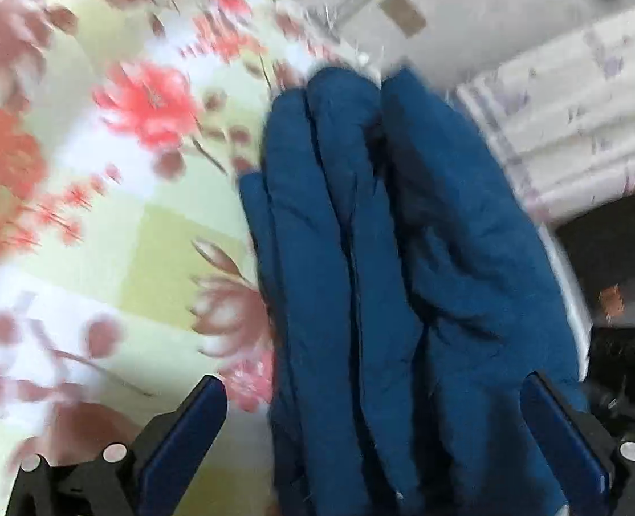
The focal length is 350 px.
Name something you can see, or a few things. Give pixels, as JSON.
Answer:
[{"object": "blue padded jacket", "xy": [401, 313]}]

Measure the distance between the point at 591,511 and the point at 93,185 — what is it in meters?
0.22

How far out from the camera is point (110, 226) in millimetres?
144

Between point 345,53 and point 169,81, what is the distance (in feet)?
2.98

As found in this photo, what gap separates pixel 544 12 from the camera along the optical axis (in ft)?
2.76

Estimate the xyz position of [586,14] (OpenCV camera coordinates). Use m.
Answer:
(0.940, -0.956, 0.786)

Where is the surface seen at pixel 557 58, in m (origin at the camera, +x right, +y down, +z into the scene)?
(0.706, -0.645, 0.775)

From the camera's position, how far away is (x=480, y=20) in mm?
944

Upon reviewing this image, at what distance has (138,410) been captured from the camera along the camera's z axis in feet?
0.39

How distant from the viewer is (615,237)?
37.76 inches

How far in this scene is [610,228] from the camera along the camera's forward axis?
95.9cm

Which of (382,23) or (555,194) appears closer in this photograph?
(555,194)

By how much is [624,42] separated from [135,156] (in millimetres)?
1315

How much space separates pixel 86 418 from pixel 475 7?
53.98 inches

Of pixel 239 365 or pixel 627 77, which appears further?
pixel 627 77

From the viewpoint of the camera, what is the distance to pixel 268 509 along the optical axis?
0.419 feet

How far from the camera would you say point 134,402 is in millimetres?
119

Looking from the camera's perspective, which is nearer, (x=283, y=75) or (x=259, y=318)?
(x=259, y=318)
